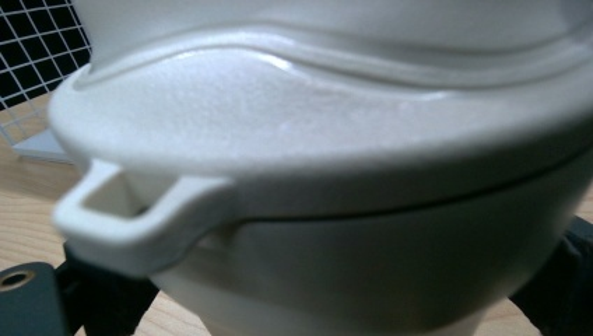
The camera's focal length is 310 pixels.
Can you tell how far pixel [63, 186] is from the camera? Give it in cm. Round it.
29

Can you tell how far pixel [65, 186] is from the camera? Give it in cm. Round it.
29

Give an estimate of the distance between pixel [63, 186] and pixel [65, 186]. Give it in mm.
2

